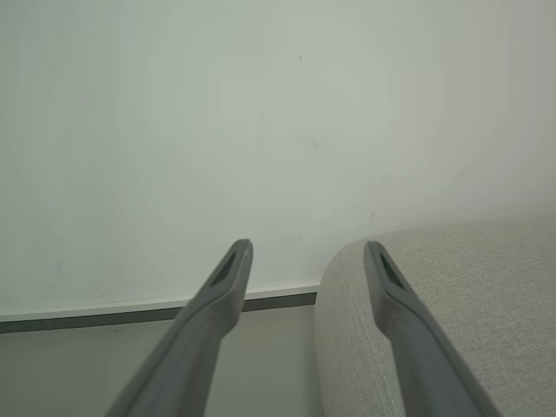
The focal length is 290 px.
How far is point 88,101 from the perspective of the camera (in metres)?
0.566

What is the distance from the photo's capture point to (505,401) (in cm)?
16.4

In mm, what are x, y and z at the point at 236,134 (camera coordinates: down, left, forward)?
(-146, 85, 588)

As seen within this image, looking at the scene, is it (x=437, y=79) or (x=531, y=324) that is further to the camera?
(x=437, y=79)

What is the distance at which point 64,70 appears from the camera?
0.547 meters

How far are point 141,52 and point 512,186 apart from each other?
0.838 metres

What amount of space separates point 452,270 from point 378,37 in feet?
1.454

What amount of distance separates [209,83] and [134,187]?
26.9 cm

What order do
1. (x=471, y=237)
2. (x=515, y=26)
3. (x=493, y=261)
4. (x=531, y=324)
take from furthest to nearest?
1. (x=515, y=26)
2. (x=471, y=237)
3. (x=493, y=261)
4. (x=531, y=324)

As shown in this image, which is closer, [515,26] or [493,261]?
[493,261]

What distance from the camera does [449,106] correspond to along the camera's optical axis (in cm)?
55.9

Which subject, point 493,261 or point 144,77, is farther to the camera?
point 144,77

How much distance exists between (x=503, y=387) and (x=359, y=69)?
536 mm

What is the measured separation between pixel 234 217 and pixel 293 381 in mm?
380

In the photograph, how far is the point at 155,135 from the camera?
1.935 ft

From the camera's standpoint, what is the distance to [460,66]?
528 mm

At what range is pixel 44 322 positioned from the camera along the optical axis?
0.771 meters

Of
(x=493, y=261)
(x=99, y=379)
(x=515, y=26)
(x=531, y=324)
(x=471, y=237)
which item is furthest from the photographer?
(x=99, y=379)

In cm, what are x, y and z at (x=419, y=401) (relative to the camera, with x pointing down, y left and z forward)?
(4.2, -3.0, 5.5)

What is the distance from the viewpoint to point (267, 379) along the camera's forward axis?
22.63 inches

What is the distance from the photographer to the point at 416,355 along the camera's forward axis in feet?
0.196

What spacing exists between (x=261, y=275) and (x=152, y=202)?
30.4 cm

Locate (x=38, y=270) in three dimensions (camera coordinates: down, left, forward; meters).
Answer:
(0.151, 0.578, 0.712)
